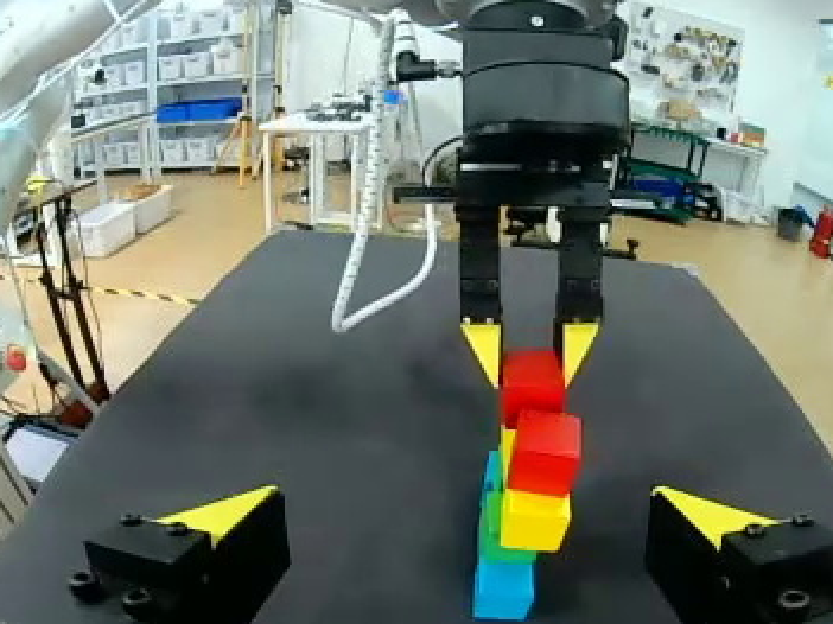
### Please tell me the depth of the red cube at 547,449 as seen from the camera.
That's 22.1 centimeters.

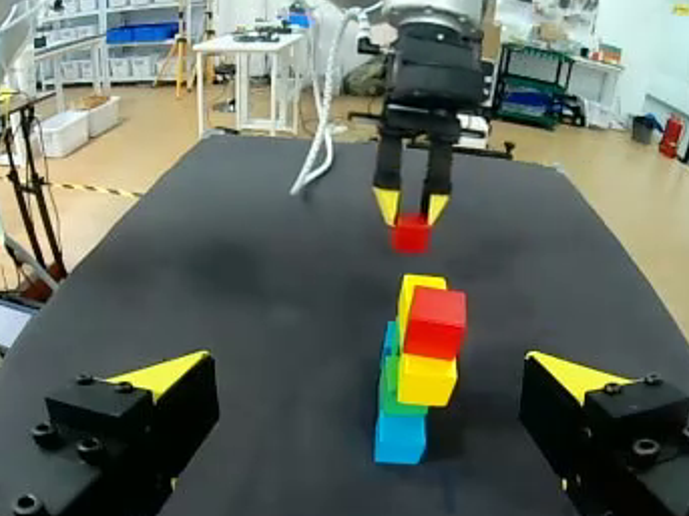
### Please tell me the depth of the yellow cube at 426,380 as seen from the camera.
That's 22.6 centimeters.

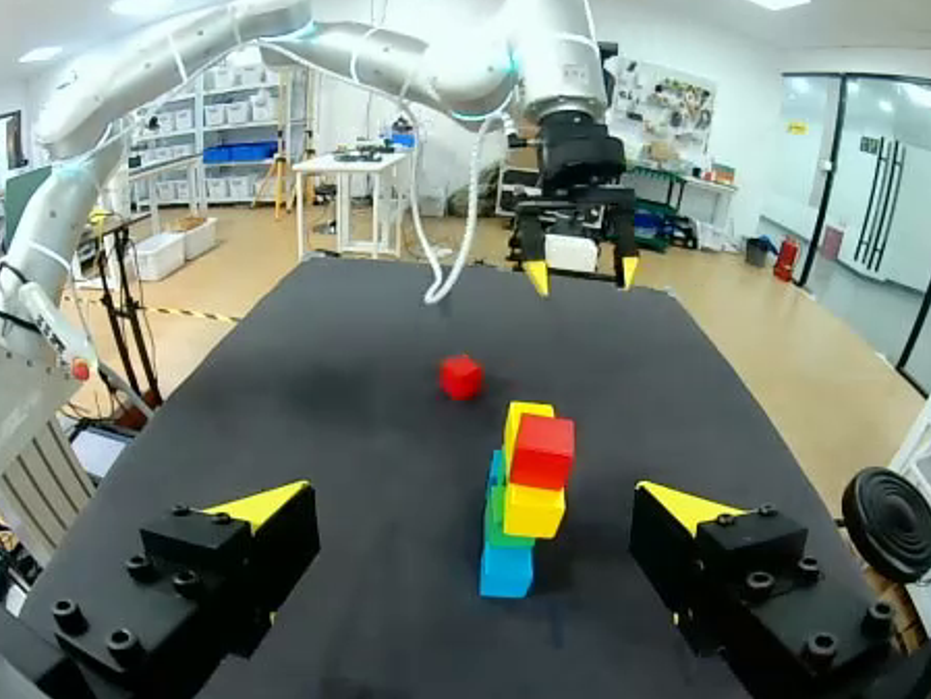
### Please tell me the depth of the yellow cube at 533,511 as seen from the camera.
That's 22.6 centimeters.

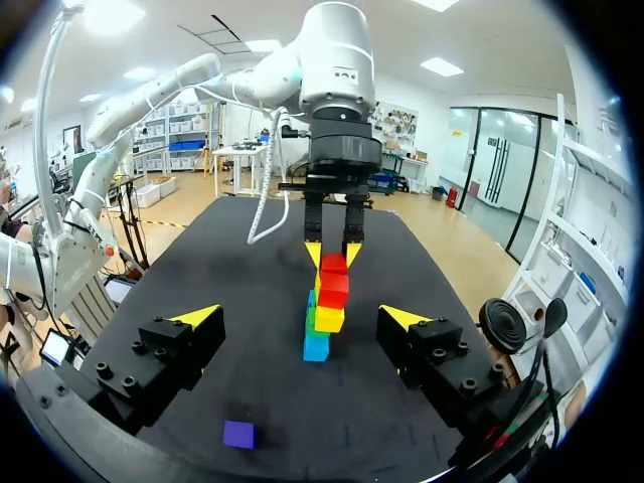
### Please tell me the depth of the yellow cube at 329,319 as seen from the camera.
That's 22.5 centimeters.

